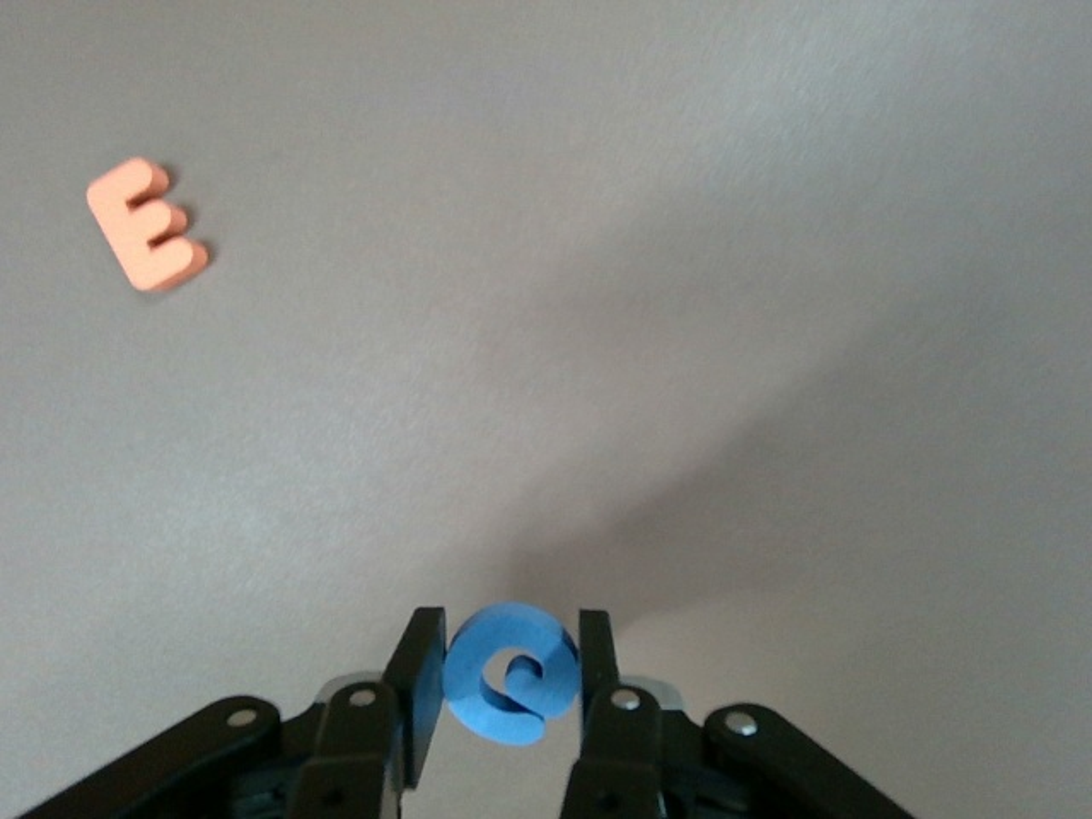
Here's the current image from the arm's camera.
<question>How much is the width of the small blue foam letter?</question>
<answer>Roughly 0.033 m.</answer>
